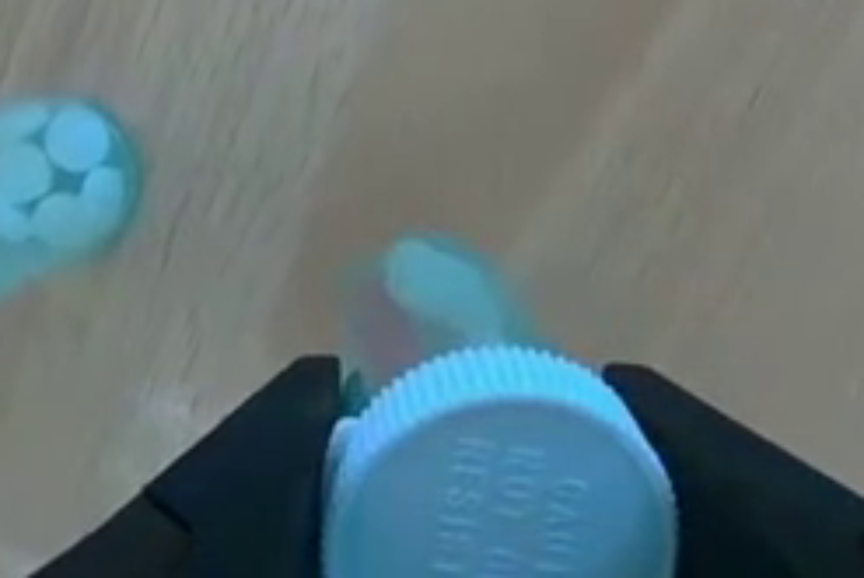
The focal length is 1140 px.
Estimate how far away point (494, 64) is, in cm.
14.2
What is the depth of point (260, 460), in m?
0.080
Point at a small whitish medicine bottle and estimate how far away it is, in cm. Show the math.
Position in the image: (501, 513)
Edges: (329, 463), (672, 505)
Span in the image = √((672 − 329)² + (505 − 463)²) = 346 px
Actual span ≈ 2.5 cm
Depth = focal length × actual span / span in the image = 1140 × 2.5 / 346 = 8.2 cm
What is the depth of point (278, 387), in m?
0.097
